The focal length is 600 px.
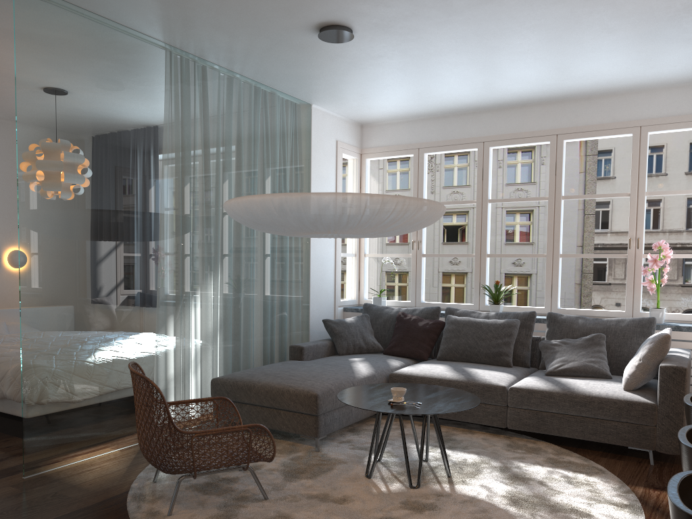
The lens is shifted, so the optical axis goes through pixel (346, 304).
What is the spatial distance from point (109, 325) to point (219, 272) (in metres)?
1.09

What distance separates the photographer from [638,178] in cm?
514

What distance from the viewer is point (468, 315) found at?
5364 mm

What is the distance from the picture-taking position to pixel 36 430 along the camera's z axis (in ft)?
11.5

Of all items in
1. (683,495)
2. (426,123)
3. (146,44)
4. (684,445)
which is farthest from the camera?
(426,123)

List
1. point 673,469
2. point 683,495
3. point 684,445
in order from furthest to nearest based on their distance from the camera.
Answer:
point 673,469 → point 684,445 → point 683,495

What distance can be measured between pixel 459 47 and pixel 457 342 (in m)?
2.34

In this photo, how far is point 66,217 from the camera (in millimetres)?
3599

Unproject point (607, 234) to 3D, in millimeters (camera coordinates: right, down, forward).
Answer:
(24513, -6596, 56085)

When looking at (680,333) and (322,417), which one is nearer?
(322,417)

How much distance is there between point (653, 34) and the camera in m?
3.91

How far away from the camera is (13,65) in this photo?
471 cm

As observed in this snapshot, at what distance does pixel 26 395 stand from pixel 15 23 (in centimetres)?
208

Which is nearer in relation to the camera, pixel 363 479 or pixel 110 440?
pixel 363 479

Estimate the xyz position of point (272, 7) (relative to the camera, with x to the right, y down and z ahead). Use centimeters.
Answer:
(-44, -178, 358)

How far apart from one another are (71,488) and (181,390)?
1.24 metres

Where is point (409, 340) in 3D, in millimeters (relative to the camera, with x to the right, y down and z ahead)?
(568, 328, 5370)

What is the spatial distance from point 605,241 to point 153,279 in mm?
58299

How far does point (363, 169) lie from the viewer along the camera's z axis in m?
6.52

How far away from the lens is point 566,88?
5.10m

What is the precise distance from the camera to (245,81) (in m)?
4.90

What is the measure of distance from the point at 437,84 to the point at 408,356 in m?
2.35

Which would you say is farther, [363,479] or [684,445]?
[363,479]
